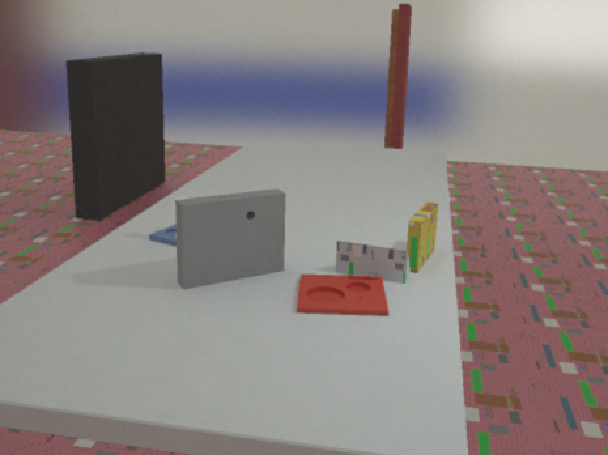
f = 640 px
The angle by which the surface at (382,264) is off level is 90°.
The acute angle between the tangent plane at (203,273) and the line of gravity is 0°.
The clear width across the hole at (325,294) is 5 cm.
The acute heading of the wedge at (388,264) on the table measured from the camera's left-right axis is 21°.
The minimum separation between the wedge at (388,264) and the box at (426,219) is 1 cm.
